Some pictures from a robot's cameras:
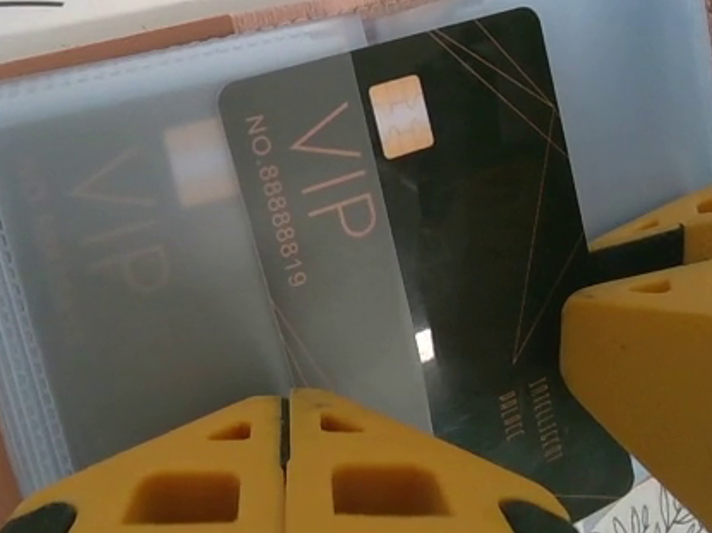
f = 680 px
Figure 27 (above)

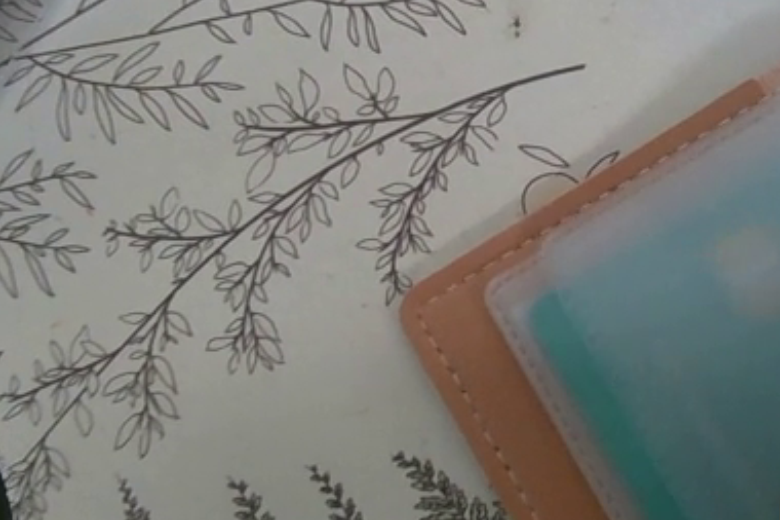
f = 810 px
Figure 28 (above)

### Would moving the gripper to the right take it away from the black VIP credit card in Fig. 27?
nope

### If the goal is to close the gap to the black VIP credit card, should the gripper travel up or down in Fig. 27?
up

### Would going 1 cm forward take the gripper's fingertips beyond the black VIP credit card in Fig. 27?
nope

